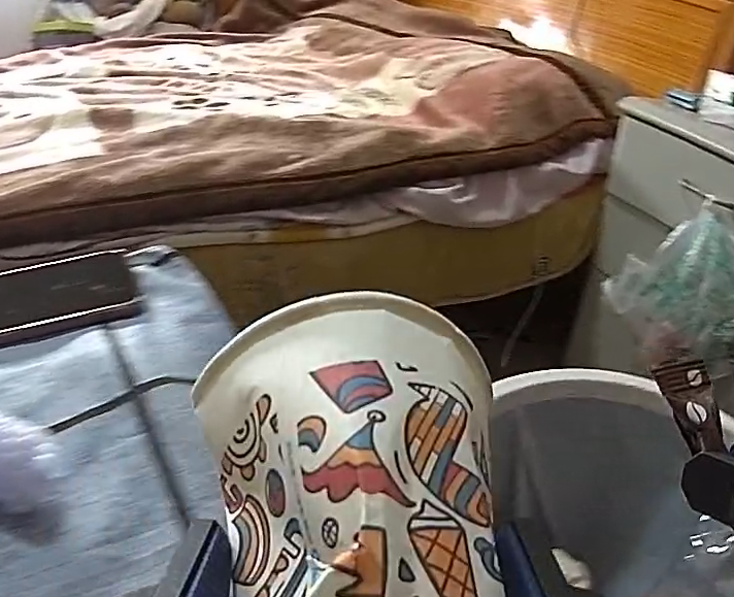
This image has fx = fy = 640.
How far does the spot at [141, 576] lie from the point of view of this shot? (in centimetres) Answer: approximately 23.0 centimetres
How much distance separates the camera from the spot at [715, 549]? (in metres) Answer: approximately 0.282 metres
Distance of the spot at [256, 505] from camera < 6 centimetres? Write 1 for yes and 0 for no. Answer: 0
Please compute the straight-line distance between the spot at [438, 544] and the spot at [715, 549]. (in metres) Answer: approximately 0.275 metres
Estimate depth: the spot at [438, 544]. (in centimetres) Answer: approximately 9.1 centimetres
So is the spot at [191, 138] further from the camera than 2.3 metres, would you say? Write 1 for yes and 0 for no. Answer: 0
